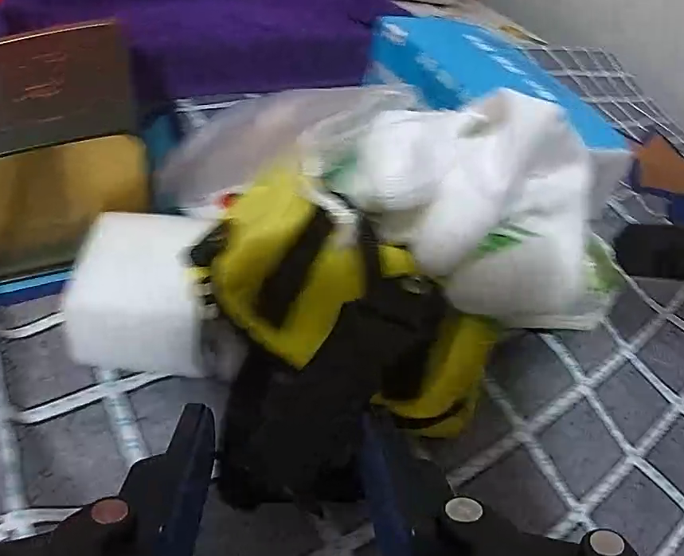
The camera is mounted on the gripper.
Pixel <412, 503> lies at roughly 8.1 centimetres from the camera.
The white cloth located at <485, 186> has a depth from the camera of 13.3 centimetres.
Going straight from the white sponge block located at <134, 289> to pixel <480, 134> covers 11.4 centimetres.
